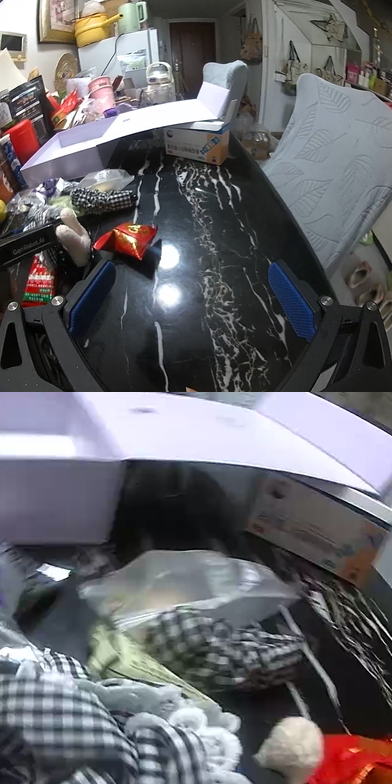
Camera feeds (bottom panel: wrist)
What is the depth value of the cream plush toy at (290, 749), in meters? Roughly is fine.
0.11 meters

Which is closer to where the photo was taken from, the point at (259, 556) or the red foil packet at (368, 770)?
the red foil packet at (368, 770)

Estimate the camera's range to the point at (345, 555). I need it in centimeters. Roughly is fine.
31 centimeters

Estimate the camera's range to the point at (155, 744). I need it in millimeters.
89 millimeters

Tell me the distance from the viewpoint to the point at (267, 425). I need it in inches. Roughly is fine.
15 inches

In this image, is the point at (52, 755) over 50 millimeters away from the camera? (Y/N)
Y

